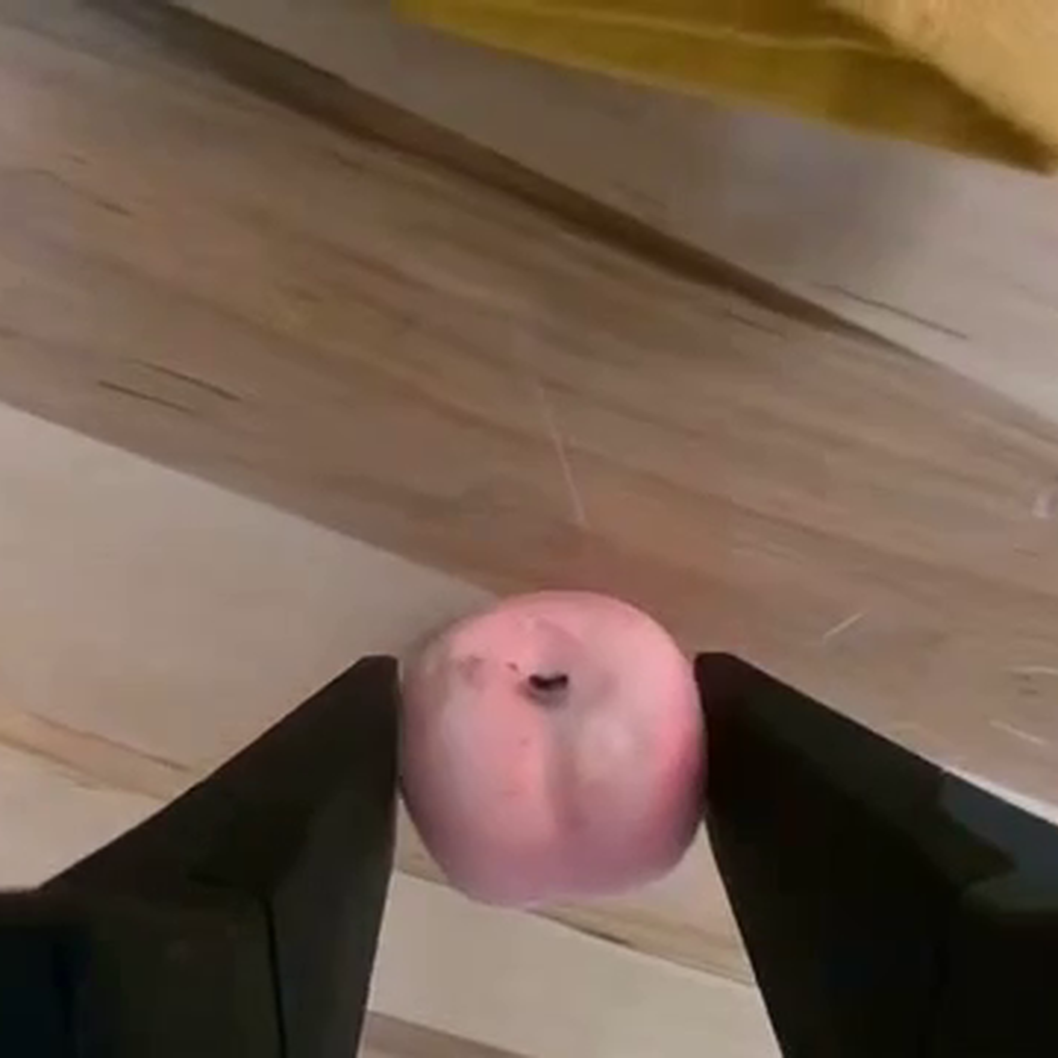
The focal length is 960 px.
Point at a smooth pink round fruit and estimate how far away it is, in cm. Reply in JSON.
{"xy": [551, 765], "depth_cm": 8.9}
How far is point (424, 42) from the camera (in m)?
0.076
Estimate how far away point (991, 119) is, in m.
0.067
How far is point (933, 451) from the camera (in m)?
0.093
